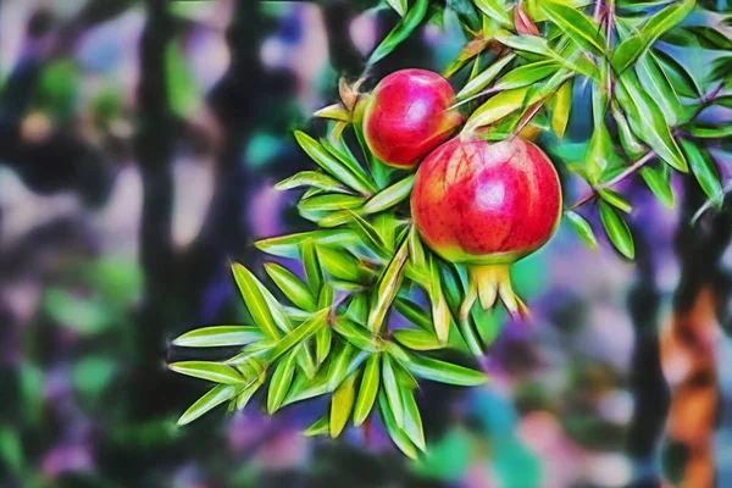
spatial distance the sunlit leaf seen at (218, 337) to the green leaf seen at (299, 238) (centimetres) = 6.3
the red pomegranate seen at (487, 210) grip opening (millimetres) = 70
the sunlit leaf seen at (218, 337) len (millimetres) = 44
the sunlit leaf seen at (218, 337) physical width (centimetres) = 1.0
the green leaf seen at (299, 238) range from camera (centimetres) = 55.6
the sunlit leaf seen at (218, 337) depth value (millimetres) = 557
